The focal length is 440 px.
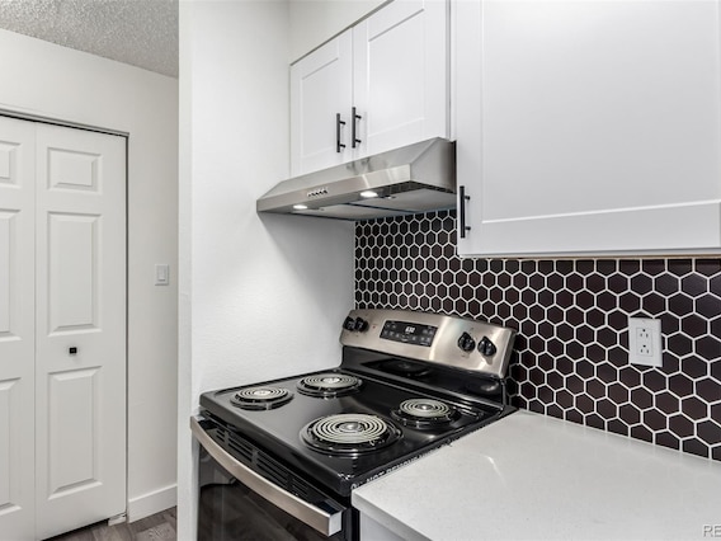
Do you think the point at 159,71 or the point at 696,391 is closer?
the point at 696,391

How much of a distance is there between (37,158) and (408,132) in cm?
191

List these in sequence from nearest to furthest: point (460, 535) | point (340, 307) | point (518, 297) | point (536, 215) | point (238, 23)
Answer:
point (460, 535), point (536, 215), point (518, 297), point (238, 23), point (340, 307)

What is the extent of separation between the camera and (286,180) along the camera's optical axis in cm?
166

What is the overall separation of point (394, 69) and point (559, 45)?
1.61 feet

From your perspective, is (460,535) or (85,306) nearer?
(460,535)

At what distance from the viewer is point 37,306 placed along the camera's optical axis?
216 centimetres

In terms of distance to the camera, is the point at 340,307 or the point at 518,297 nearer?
the point at 518,297

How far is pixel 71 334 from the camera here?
2.25 meters

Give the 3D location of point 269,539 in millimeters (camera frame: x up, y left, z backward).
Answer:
(-649, 218, -1071)

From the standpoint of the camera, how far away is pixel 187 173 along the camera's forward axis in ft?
4.99

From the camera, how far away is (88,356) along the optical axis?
2.29m

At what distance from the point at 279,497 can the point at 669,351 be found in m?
0.99

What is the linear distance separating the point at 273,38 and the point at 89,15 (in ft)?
2.89

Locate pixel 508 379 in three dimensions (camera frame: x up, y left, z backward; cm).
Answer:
(-34, -47, -137)

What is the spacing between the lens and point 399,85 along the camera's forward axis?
1.25 metres

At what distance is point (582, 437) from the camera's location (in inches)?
43.9

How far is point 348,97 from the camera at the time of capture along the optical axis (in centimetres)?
142

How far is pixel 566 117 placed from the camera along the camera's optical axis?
0.90 m

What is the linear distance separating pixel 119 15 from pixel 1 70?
62 cm

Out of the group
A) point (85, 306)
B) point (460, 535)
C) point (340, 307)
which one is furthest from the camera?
point (85, 306)

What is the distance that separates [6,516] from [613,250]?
272cm

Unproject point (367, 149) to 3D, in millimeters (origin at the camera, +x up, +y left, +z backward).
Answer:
(372, -23, -1346)
